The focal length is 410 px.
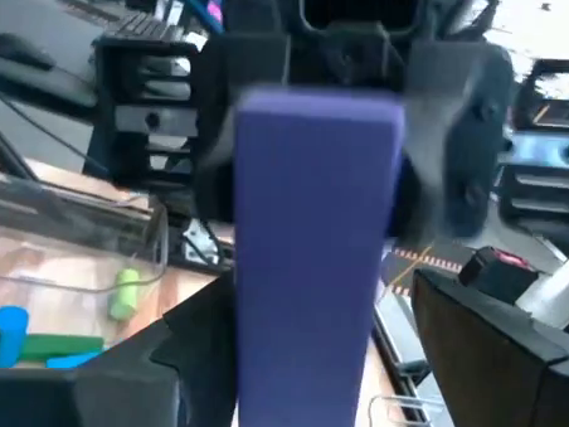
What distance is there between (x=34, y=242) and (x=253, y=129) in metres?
0.574

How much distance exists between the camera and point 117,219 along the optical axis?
1.948 feet

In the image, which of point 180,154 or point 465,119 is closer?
point 465,119

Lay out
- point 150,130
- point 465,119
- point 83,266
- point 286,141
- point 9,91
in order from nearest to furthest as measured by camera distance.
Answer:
1. point 286,141
2. point 465,119
3. point 150,130
4. point 83,266
5. point 9,91

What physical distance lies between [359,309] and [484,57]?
80mm

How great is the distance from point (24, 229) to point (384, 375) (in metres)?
0.555

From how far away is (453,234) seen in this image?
0.123 meters

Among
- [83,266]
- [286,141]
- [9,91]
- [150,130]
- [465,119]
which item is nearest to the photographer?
[286,141]

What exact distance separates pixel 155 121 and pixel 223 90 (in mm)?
35

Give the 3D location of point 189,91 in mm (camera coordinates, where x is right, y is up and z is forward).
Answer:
(-35, 45, 150)

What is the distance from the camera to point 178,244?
2.144ft

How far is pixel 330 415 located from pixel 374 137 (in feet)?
0.194

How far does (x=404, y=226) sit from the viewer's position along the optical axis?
0.236 feet

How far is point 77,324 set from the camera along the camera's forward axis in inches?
18.37

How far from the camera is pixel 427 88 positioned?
4.37 inches

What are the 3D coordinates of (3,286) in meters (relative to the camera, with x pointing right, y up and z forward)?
(-0.316, -0.082, 0.464)

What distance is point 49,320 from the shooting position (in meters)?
0.456

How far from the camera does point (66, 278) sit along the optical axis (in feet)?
1.683

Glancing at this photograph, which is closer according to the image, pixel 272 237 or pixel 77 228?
pixel 272 237

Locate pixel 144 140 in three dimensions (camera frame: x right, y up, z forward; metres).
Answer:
(-0.054, 0.028, 0.159)

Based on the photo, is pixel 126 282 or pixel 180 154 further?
pixel 126 282

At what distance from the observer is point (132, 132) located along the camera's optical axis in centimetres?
15.3
